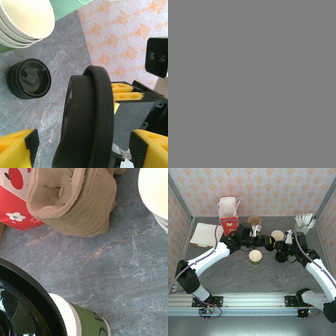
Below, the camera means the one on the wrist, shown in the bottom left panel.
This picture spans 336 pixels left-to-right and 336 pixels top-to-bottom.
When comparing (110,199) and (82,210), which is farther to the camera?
(110,199)

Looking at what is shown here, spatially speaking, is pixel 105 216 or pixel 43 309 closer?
pixel 43 309

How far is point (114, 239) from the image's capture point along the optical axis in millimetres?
366

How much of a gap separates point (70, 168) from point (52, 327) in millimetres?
290

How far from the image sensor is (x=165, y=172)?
0.616 feet

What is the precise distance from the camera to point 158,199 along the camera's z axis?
0.593 feet

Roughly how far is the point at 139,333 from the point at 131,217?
0.573ft

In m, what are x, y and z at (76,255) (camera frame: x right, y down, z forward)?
(-0.013, 0.006, 0.399)

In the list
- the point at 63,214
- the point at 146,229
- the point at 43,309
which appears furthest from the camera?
the point at 146,229

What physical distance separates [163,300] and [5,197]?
0.30 metres

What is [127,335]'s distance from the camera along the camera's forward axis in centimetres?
30.6

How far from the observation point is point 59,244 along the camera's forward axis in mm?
429

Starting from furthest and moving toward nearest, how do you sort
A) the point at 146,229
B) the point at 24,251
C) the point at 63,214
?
1. the point at 24,251
2. the point at 146,229
3. the point at 63,214

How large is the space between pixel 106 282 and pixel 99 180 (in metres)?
0.15

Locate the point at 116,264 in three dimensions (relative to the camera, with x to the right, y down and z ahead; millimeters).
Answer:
(49, 19, 351)

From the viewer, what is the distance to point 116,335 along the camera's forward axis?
1.030 feet

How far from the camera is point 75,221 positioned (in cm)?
30.3

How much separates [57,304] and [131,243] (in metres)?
0.16

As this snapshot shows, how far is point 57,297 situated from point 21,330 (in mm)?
155

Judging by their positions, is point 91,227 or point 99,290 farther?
point 99,290

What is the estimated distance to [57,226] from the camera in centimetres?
32.8

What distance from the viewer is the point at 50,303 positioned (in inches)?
3.19

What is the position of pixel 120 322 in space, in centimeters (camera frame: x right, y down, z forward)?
(5.1, 10.1, 31.7)
